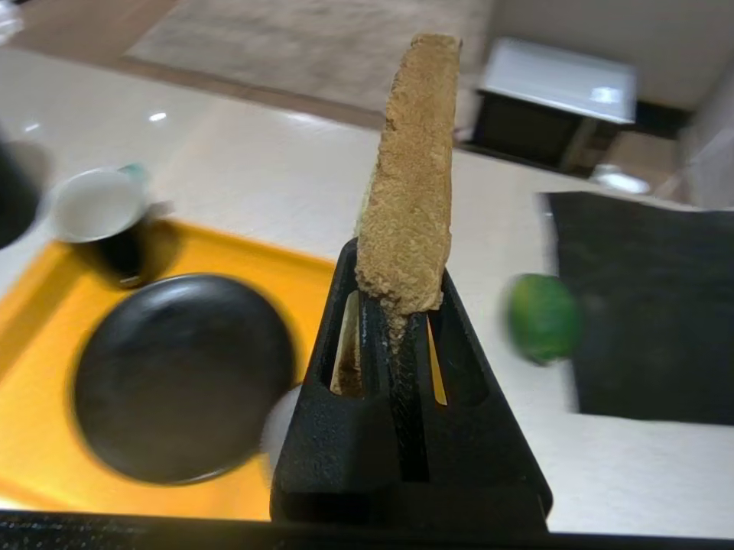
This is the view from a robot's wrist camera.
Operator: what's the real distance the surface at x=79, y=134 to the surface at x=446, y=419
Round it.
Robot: 71 cm
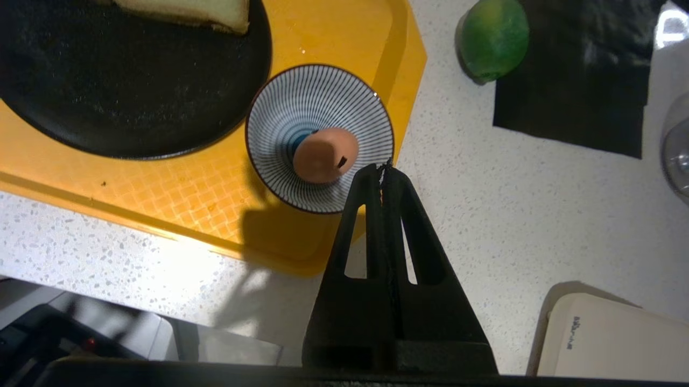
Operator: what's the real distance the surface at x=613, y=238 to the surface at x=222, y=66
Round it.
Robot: 50 cm
